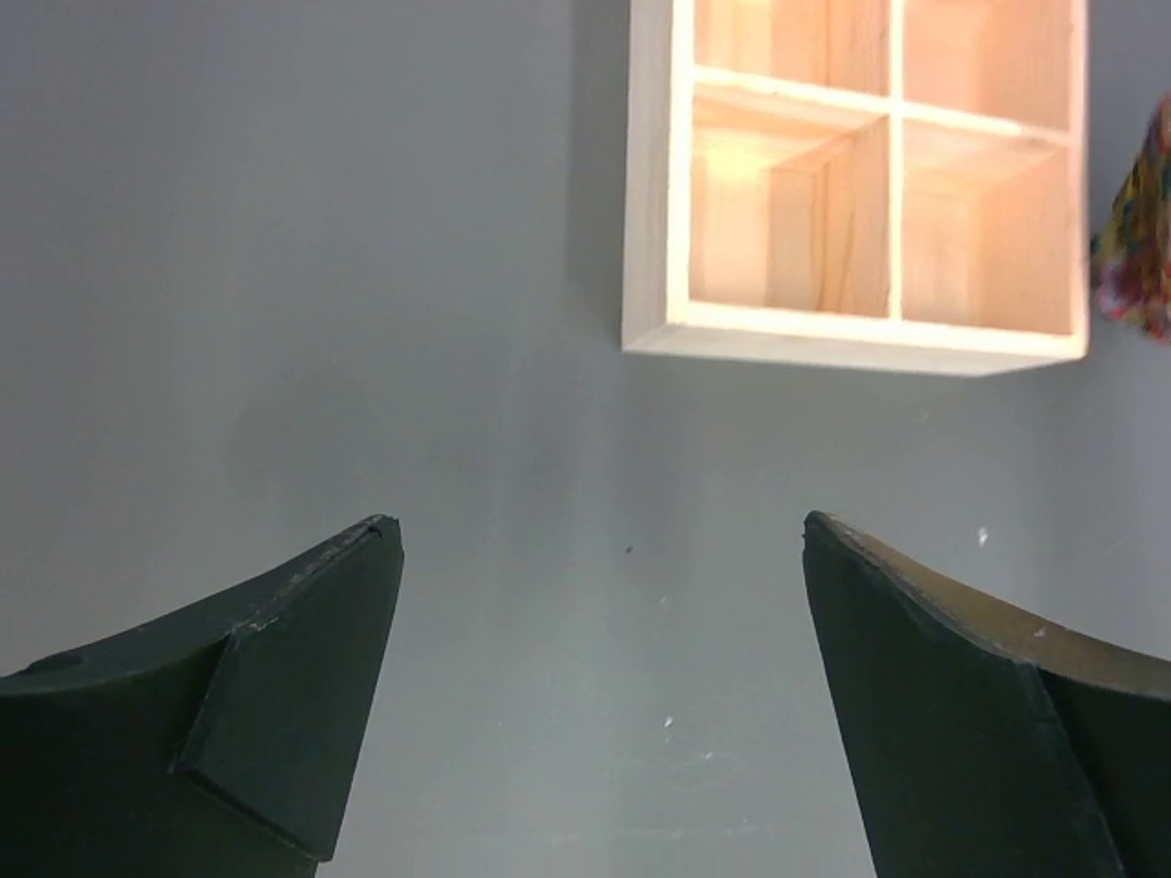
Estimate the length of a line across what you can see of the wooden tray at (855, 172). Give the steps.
True size ~ 16.6 cm
Edge pixels: (628, 187), (1084, 187)
Size in pixels = 1084 - 628 = 456 px
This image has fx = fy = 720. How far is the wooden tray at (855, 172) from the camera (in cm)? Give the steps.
Depth = focal length * true size / size in pixels = 720 * 16.6 / 456 = 26.2 cm
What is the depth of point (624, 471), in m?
0.264
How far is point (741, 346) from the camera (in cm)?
25.1
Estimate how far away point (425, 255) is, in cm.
25.0
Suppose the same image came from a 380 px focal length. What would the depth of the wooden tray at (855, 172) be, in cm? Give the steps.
Depth = focal length * true size / size in pixels = 380 * 16.6 / 456 = 13.8 cm
